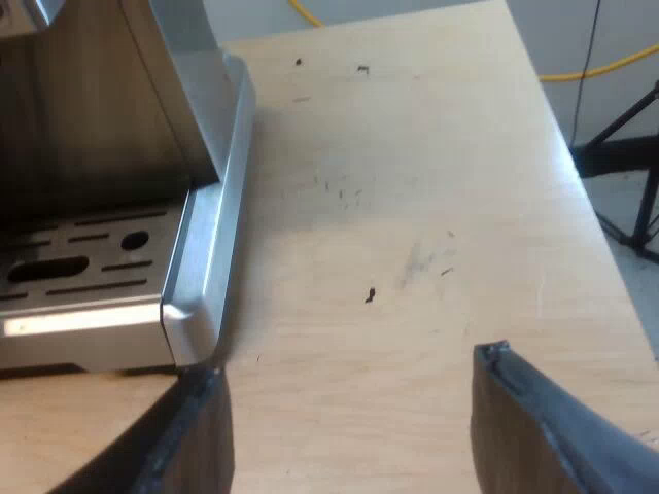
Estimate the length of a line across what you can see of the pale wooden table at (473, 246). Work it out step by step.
Real size: about 25.9 cm
Edges: (240, 259), (602, 240)
Apparent size = sqrt((602 - 240)^2 + (259 - 240)^2) = 362 px
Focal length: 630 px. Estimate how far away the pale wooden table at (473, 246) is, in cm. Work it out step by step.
Depth = focal length * real size / apparent size = 630 * 25.9 / 362 = 45.1 cm
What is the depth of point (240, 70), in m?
0.561
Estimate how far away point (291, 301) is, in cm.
44.0
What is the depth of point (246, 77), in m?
0.570
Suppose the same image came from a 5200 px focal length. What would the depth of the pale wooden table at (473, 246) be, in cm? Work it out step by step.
Depth = focal length * real size / apparent size = 5200 * 25.9 / 362 = 372.0 cm
